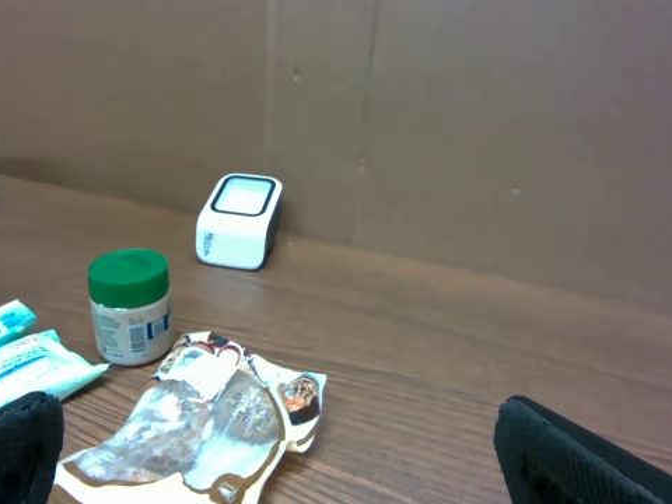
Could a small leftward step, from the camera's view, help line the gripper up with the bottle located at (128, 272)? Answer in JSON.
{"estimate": "yes"}
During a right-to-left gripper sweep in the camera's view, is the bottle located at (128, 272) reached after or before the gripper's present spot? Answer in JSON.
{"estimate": "after"}
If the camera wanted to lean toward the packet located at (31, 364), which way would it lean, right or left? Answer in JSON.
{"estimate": "left"}
